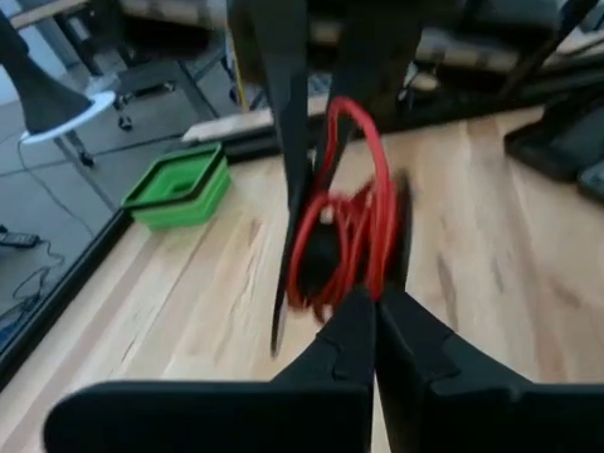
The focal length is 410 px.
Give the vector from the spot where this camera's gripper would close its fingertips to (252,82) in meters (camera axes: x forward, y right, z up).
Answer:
(0.071, -0.041, 0.082)

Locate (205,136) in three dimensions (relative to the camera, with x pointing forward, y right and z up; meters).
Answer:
(0.746, -0.170, 0.160)

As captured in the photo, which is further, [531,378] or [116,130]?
[116,130]

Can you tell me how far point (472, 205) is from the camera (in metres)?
0.38

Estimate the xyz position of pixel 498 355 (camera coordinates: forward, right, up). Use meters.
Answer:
(0.263, 0.133, -0.087)

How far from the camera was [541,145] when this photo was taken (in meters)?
0.40

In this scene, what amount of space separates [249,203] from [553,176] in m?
0.35

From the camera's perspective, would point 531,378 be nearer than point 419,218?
Yes

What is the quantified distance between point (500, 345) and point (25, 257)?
267.1 centimetres

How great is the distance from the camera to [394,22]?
0.15 meters

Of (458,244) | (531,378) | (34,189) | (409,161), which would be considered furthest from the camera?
(34,189)

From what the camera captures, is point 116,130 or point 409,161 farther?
point 116,130

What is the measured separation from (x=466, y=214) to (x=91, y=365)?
0.39 meters

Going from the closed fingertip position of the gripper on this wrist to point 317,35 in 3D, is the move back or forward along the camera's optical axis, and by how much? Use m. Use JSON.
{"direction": "forward", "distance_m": 0.056}

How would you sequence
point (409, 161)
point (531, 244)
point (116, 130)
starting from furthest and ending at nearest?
point (116, 130)
point (409, 161)
point (531, 244)

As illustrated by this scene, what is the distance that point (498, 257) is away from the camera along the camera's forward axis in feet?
1.06

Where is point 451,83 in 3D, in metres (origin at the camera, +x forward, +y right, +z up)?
(0.198, 0.074, 0.071)

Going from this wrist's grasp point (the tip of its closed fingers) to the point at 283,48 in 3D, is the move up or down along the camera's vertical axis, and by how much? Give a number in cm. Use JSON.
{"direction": "up", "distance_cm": 8.6}

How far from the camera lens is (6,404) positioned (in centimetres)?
40.5

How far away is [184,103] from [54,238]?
5.224 feet

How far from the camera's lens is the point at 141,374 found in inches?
14.70

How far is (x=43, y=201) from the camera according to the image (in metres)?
2.92

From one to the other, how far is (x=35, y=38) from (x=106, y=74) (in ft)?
3.81

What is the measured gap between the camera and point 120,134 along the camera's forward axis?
3.48m

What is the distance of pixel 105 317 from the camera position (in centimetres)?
45.5

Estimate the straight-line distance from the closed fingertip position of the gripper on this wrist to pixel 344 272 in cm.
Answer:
1.5

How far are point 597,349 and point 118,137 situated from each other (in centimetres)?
364.6
